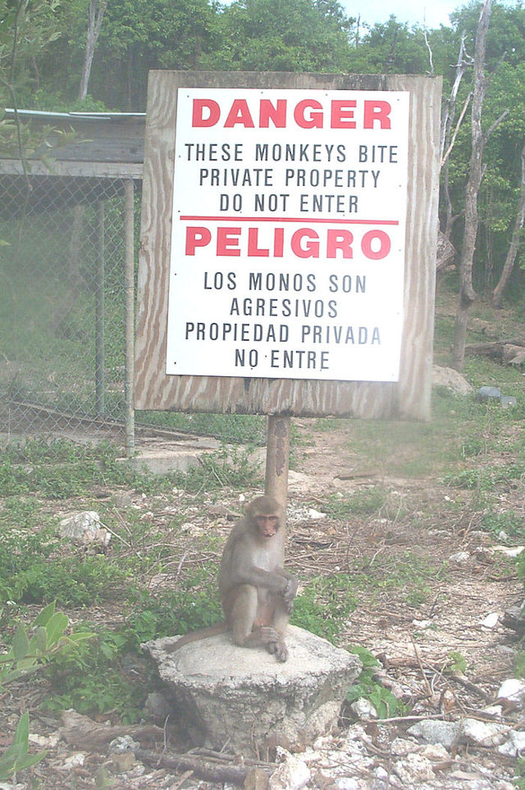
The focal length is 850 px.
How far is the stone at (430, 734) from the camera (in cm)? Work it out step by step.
Opposite edges: (407, 730), (459, 734)
Actual size: about 21.7 cm
Size in the image = sqrt((459 - 407)^2 + (734 - 730)^2) = 52 px
Distance = focal length * actual size / size in the image = 850 * 21.7 / 52 = 354.7 cm
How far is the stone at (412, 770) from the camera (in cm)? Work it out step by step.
Opposite edges: (394, 772), (434, 772)
Actual size: about 15.3 cm
Size in the image = 434 - 394 = 40 px
Distance = focal length * actual size / size in the image = 850 * 15.3 / 40 = 325.1 cm
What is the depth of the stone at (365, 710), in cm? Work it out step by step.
Opposite edges: (359, 698), (376, 719)
Actual size: about 11.4 cm
Size in the image = sqrt((376 - 359)^2 + (719 - 698)^2) = 27 px
Distance = focal length * actual size / size in the image = 850 * 11.4 / 27 = 358.9 cm
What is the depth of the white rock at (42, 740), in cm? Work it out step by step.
Opposite edges: (28, 739), (60, 738)
Actual size: about 12.7 cm
Size in the image = sqrt((60 - 28)^2 + (739 - 738)^2) = 32 px
Distance = focal length * actual size / size in the image = 850 * 12.7 / 32 = 337.3 cm
